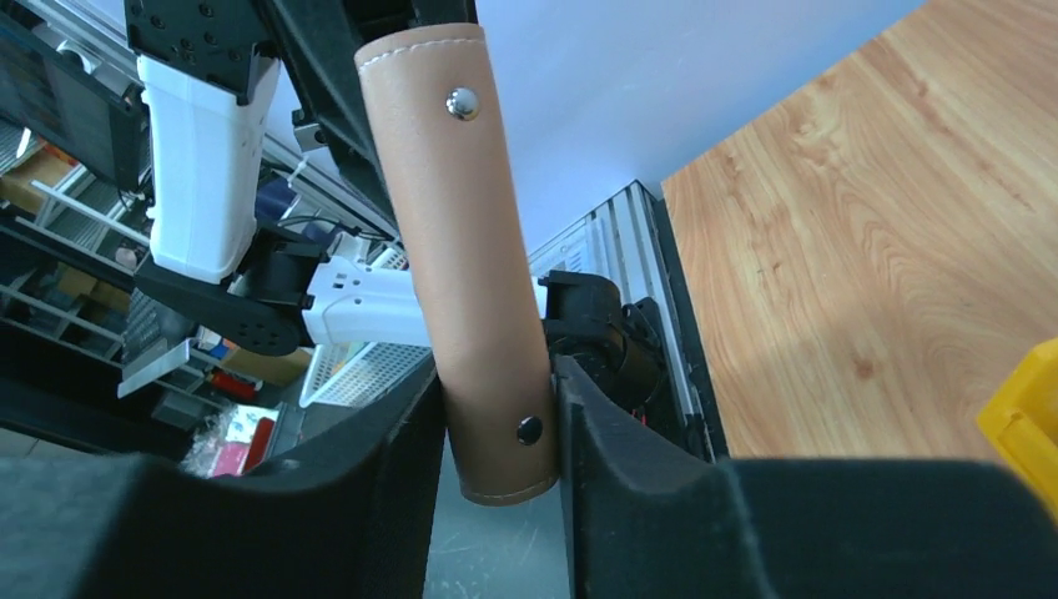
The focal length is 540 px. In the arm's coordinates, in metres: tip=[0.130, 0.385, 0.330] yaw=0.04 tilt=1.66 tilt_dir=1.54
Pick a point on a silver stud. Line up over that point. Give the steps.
Silver stud: at (461, 102)
Where the gripper would land: below the picture
Offset right in the picture ~ 0.041 m
Offset up in the picture ~ 0.010 m
Picture right, in the arm's axes = (cos(yaw), sin(yaw)) = (cos(0.04), sin(0.04)) = (0.999, 0.040)
Picture up, in the arm's axes = (-sin(yaw), cos(yaw)) = (-0.040, 0.999)
Move = offset right * picture right + offset up * picture up = 0.041 * (0.999, 0.040) + 0.010 * (-0.040, 0.999) = (0.041, 0.012) m
Goal = tip + move = (0.130, 0.385) + (0.041, 0.012) = (0.171, 0.397) m
Distance to move = sqrt(0.041**2 + 0.012**2) = 0.043 m
Lined up before the move (within 0.02 m)? 0.043 >= 0.02, so no
